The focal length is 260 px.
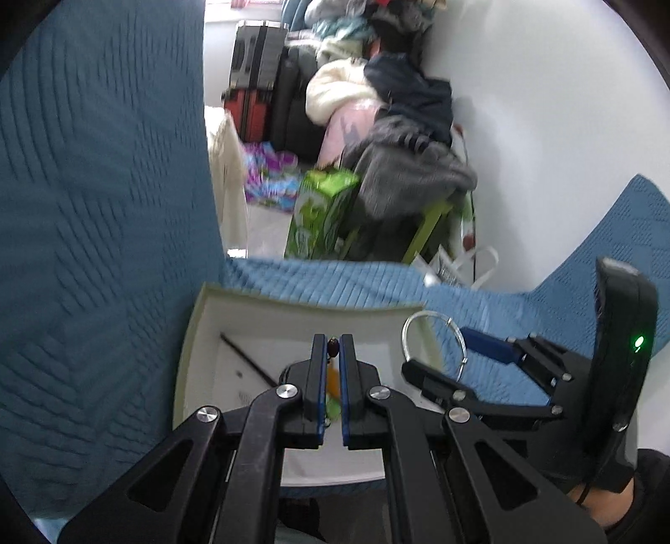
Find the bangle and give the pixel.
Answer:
[408, 335]

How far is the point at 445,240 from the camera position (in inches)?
34.56

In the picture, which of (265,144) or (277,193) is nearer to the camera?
(277,193)

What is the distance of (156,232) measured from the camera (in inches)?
6.32

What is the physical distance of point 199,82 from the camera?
0.17m

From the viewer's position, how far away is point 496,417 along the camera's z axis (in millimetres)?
91

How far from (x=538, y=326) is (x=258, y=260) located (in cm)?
66.8

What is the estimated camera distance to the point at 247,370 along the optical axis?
28.8 centimetres

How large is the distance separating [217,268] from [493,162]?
0.93 meters

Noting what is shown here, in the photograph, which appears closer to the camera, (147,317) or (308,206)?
(147,317)

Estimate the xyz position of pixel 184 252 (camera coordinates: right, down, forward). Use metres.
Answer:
(-0.141, -0.023, 0.219)

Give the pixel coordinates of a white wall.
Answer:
(545, 126)

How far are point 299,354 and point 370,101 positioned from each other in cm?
90.4

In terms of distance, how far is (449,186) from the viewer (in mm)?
607

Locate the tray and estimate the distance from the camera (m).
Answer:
(268, 327), 0.290 m

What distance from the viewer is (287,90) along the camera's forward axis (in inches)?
40.97

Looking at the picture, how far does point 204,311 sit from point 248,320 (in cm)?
5.9

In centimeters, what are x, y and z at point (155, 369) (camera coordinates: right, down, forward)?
(-13.2, 6.9, 15.1)

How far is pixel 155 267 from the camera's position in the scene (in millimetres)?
163
